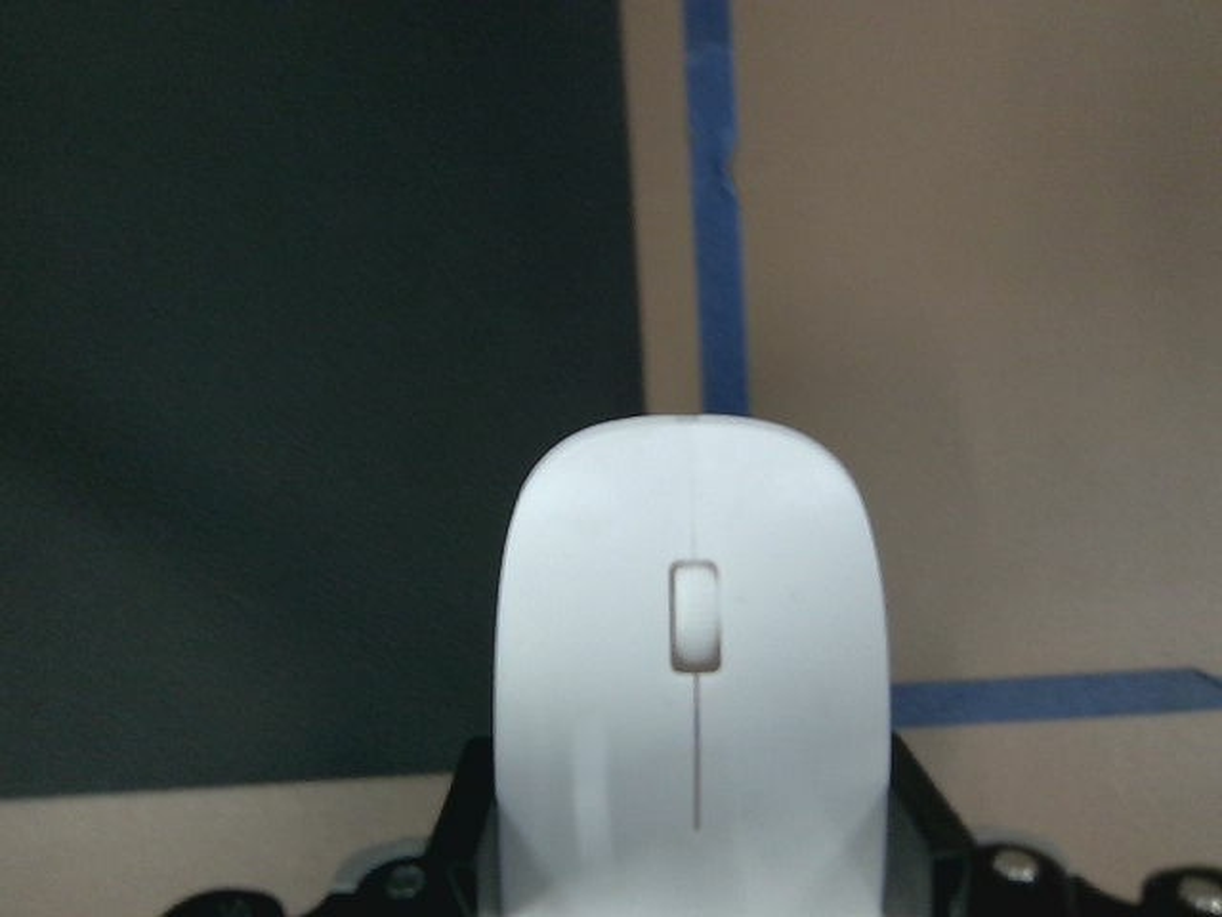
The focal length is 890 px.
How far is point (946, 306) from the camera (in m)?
0.188
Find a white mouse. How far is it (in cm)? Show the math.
Pixel: (694, 717)
Opposite edges: (497, 666), (886, 666)
Apparent span = 886 - 497 = 389 px
Physical span: about 5.9 cm
Depth = focal length * physical span / apparent span = 890 * 5.9 / 389 = 13.5 cm
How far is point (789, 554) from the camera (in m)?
0.135
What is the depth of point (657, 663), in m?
0.132
